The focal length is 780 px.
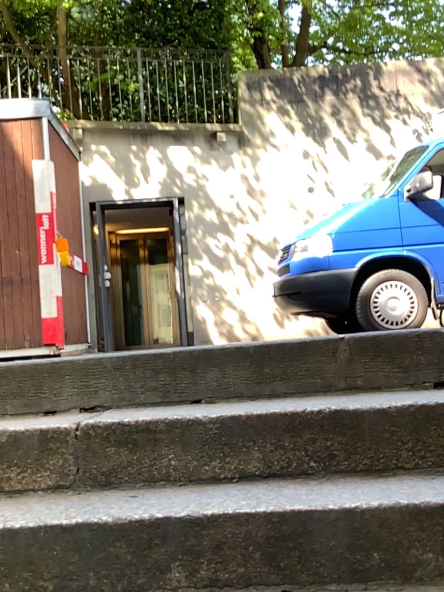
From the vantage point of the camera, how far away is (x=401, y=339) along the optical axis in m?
2.21

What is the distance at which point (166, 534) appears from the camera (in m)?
1.62

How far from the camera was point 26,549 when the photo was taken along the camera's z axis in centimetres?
165

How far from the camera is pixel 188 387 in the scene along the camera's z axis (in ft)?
7.37

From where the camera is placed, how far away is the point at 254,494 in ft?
5.65

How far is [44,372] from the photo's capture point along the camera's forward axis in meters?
2.32

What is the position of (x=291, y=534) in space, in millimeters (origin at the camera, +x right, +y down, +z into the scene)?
(140, 485, 1587)

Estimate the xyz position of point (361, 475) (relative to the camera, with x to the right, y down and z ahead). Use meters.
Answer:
(0.33, 0.43, 1.85)

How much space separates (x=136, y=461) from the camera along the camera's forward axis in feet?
6.33

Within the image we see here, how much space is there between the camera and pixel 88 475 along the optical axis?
1.94m

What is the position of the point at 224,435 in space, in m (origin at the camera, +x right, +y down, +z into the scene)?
(0.01, 0.34, 1.92)

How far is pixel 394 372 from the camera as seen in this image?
218 centimetres
